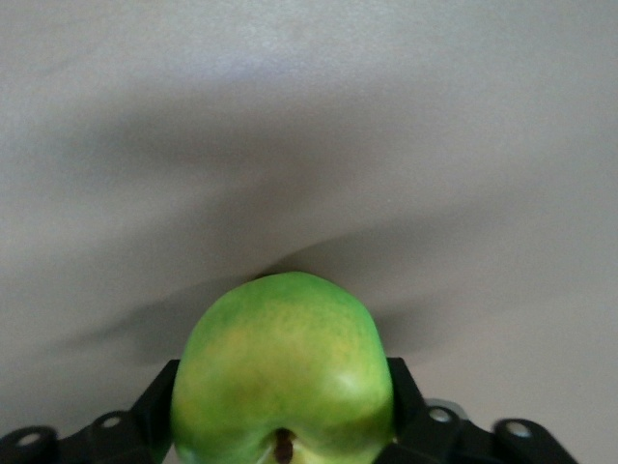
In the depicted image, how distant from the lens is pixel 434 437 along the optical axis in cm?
9.7

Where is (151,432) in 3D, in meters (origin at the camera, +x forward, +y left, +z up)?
(0.115, 0.050, -0.062)

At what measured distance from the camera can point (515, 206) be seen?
0.156 metres

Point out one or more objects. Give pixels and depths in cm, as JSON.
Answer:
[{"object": "apple", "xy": [284, 374], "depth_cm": 10.7}]

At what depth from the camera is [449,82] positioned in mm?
134

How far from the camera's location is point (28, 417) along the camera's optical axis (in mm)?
178

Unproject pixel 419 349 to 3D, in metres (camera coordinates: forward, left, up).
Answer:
(0.182, -0.053, -0.057)

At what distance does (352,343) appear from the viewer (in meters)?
0.117

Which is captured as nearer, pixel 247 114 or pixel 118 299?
pixel 247 114

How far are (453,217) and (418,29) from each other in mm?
73

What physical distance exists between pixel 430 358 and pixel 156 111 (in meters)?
0.163

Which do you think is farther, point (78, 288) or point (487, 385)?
point (487, 385)

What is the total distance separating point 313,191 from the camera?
0.480 ft

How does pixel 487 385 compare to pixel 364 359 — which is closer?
pixel 364 359

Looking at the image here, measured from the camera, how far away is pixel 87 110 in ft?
0.420

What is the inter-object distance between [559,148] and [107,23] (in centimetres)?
16.9

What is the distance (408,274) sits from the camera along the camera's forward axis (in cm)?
16.5

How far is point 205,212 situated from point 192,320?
0.052 meters
